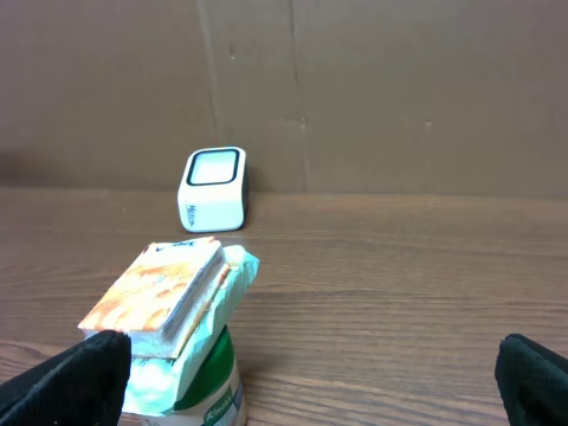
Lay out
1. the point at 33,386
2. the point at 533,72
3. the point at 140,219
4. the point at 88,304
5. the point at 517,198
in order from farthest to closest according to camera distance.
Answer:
the point at 140,219 → the point at 517,198 → the point at 533,72 → the point at 88,304 → the point at 33,386

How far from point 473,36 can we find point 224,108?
384 millimetres

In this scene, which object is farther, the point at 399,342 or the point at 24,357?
the point at 24,357

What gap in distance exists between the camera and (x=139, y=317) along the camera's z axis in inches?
7.93

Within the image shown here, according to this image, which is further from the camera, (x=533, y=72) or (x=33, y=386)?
(x=533, y=72)

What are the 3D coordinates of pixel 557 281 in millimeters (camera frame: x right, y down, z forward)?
(285, 71, 375)

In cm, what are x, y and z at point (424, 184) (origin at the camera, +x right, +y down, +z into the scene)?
(22.3, -4.6, 59.2)

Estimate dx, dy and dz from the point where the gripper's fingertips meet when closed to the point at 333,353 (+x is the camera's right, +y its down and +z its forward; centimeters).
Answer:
(3.5, 8.6, 23.3)

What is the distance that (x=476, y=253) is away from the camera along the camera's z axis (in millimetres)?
435

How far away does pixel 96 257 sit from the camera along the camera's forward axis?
52.7 centimetres

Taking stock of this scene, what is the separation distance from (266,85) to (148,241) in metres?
0.29

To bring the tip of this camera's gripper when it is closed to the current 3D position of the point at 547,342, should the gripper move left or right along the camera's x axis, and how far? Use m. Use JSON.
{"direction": "right", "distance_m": 0.216}

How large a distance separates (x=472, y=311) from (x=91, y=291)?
412 millimetres

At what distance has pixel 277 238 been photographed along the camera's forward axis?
0.52 metres

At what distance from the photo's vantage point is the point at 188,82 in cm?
63.5

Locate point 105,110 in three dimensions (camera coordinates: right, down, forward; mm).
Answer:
(-316, -183, 708)

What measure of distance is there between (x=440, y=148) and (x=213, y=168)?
340 millimetres

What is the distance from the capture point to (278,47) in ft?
1.86

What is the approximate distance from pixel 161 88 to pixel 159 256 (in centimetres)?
49.1

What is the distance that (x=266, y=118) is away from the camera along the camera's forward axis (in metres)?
0.62

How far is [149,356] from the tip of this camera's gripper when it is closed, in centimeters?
14.1

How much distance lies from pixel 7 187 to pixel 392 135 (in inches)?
30.82

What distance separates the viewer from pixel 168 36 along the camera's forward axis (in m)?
0.61

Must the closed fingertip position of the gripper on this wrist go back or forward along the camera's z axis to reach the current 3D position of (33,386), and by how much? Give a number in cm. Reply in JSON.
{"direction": "back", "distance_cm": 2.5}

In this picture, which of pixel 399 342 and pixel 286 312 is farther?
pixel 286 312

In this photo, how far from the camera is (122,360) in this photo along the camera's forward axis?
0.315 ft

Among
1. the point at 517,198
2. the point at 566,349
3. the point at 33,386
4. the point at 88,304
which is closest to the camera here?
the point at 33,386
